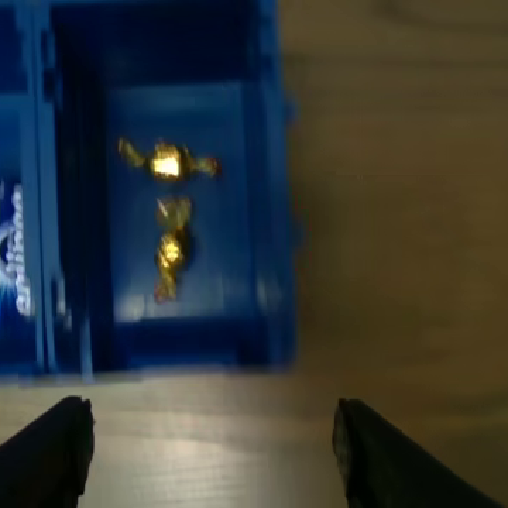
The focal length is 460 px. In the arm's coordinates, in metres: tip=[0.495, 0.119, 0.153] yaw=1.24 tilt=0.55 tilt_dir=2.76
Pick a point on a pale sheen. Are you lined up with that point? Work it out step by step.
Pale sheen: pixel (209, 452)
Going straight down, the gripper lands at: (213, 328)
Gap right in the picture ≈ -0.001 m
Gap up in the picture ≈ -0.069 m
Picture right, in the arm's axes = (cos(yaw), sin(yaw)) = (cos(1.24), sin(1.24)) = (0.325, 0.946)
Picture up, in the arm's axes = (-sin(yaw), cos(yaw)) = (-0.946, 0.325)
Move = gap right * picture right + gap up * picture up = -0.001 * (0.325, 0.946) + (-0.069) * (-0.946, 0.325) = (0.065, -0.023) m
Target = tip + move = (0.495, 0.119) + (0.065, -0.023) = (0.560, 0.096) m
Length of the move = sqrt(0.065^2 + (-0.023)^2) = 0.069 m
Lined up (within 0.02 m)? 0.069 >= 0.02, so no
